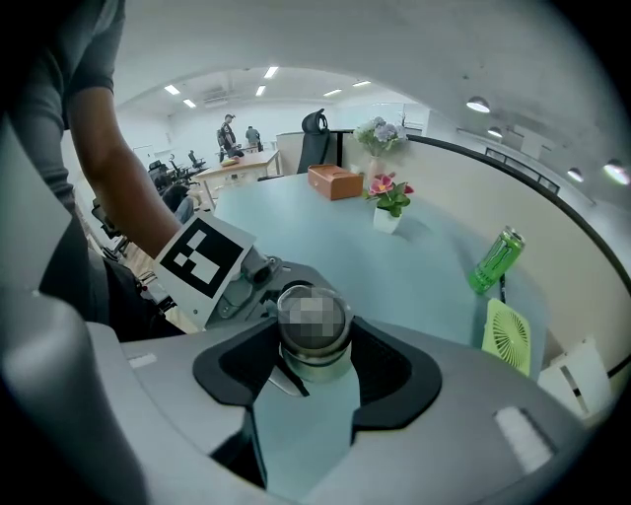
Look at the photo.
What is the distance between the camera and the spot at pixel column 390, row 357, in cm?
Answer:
6.2 centimeters
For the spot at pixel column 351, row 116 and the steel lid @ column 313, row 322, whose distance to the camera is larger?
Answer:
the spot at pixel column 351, row 116
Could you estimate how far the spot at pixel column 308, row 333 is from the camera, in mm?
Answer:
83 millimeters
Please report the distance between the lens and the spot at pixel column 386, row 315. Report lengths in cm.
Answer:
21.9 centimeters
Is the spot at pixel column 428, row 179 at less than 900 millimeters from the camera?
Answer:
yes
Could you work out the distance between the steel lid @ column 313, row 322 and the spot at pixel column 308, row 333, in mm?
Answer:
8 millimeters
